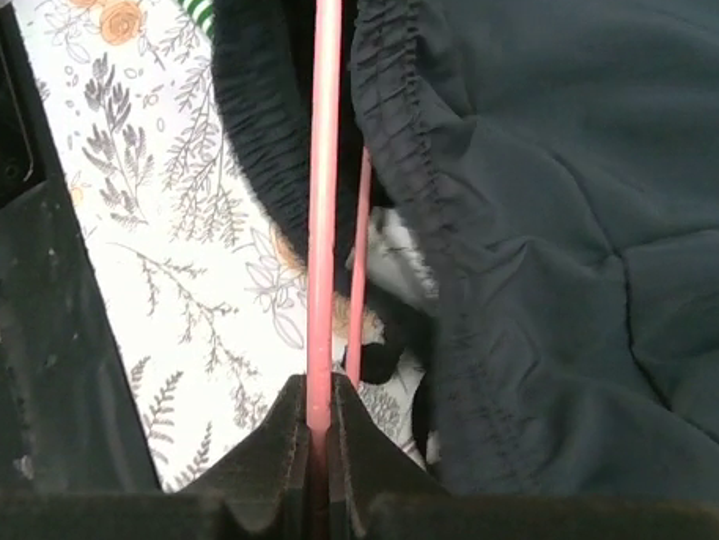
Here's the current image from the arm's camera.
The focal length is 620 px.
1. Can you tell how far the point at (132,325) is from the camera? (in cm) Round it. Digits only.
30
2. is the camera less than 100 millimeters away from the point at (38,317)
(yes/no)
no
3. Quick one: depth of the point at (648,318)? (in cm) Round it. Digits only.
22
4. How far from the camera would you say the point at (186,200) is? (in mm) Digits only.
310
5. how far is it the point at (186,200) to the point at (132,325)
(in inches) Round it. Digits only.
3
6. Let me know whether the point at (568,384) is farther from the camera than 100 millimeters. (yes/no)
yes
